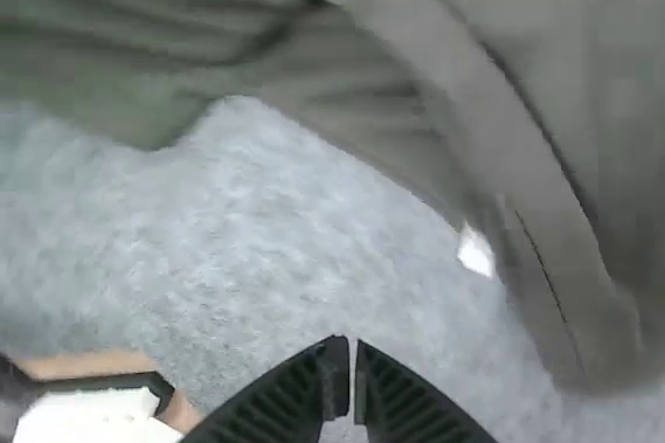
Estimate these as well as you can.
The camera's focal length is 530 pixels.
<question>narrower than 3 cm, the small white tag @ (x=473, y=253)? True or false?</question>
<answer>True.</answer>
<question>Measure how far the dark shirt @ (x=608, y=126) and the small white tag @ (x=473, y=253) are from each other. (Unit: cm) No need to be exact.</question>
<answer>7</answer>
